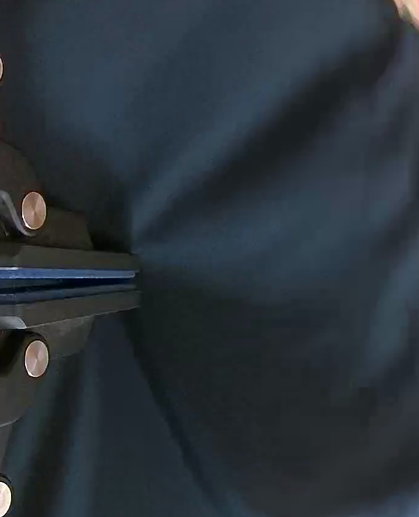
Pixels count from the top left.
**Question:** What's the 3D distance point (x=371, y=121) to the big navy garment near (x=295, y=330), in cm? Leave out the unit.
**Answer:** 8.1

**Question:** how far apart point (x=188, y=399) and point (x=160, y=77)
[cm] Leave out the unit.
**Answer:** 10.4

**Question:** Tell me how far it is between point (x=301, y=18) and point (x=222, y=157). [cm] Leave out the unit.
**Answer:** 6.2

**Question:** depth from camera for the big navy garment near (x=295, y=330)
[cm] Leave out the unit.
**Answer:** 13.1

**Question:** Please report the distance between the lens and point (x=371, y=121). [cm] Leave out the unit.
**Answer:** 12.9

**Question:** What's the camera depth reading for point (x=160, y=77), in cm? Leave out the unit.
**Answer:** 11.5

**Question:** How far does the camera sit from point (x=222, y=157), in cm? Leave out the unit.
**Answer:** 12.2

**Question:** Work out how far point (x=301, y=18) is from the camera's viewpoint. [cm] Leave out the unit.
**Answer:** 12.2

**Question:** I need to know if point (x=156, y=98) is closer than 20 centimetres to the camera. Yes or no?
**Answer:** yes

